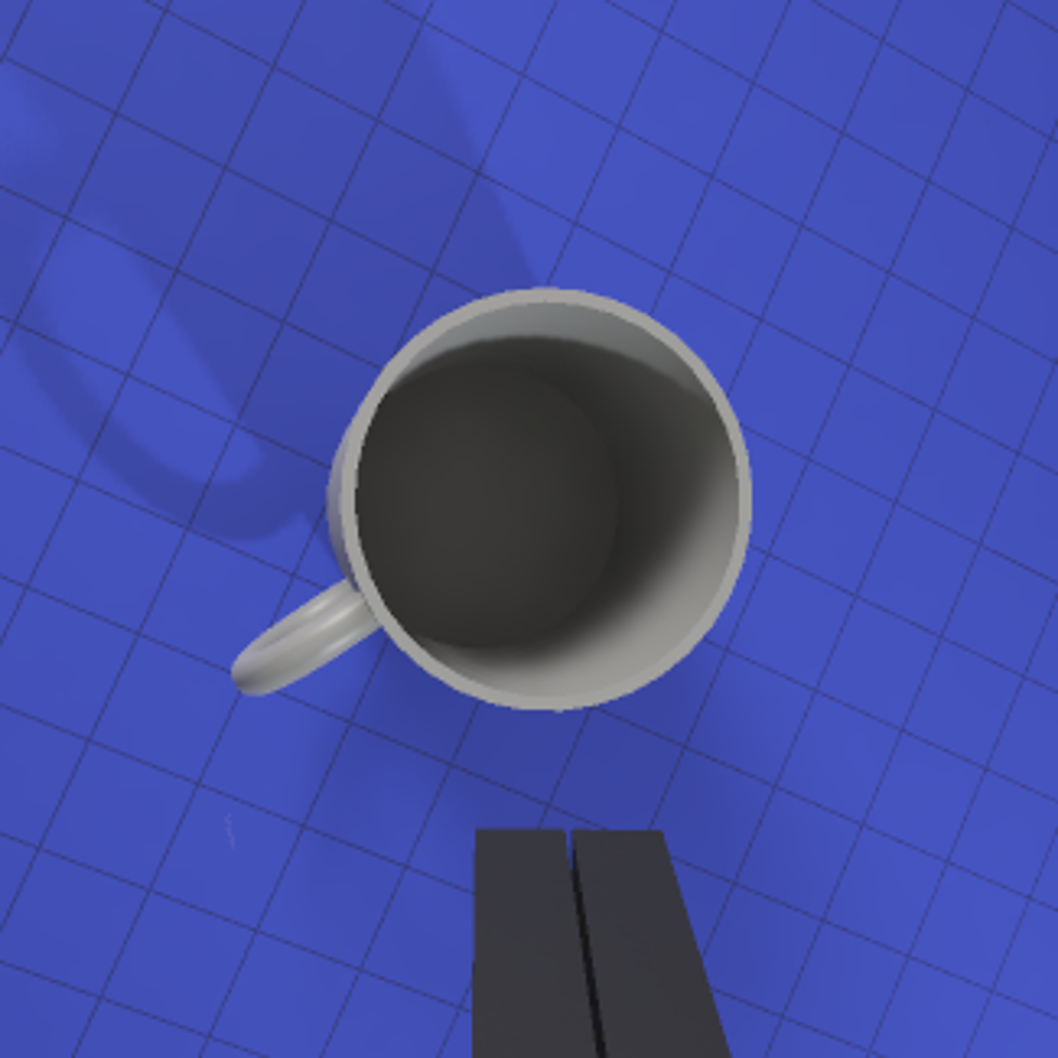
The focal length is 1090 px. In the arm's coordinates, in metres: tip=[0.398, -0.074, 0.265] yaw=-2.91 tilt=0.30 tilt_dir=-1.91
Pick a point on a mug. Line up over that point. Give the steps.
Mug: pixel (529, 509)
Spot straight below the gripper: (395, 649)
Error right in the image ~ 0.040 m
Error up in the image ~ 0.043 m
Image right, in the arm's axes = (cos(yaw), sin(yaw)) = (cos(-2.91), sin(-2.91)) = (-0.973, -0.230)
Image up, in the arm's axes = (-sin(yaw), cos(yaw)) = (0.230, -0.973)
Move = error right * image right + error up * image up = 0.040 * (-0.973, -0.230) + 0.043 * (0.230, -0.973) = (-0.029, -0.051) m
Target = tip + move = (0.398, -0.074) + (-0.029, -0.051) = (0.369, -0.125) m
Distance to move = sqrt((-0.029)**2 + (-0.051)**2) = 0.059 m
Lined up to begin with (within 0.02 m)? 0.059 >= 0.02, so no
